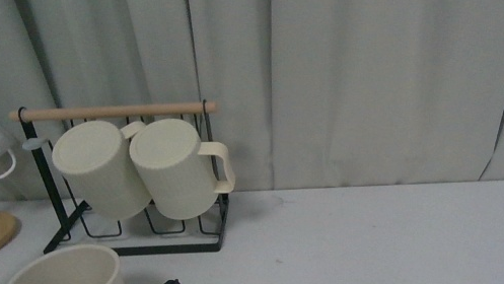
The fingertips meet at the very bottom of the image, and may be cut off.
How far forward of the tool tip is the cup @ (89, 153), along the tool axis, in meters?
0.315 meters along the approach axis.
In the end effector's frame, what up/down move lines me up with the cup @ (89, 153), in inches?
It's 4.3 inches down.
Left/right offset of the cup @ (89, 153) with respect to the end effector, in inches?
It comes to 9.1 inches left.
